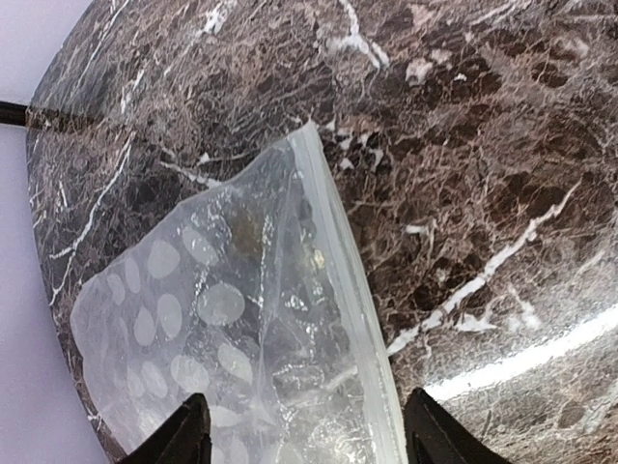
(1) Work out how far the zipper at (338, 280) is from the camera's viewpoint.
Solution: Approx. 17.1 centimetres
(2) Work out how far pixel (564, 243) is from the camera's viewpoint.
Solution: Approx. 12.2 centimetres
(3) Work out how far pixel (436, 268) is from the camera's viewpoint.
Solution: Approx. 15.1 centimetres
(4) Work out how far pixel (563, 120) is from the camera's viewpoint.
Solution: Approx. 11.8 centimetres
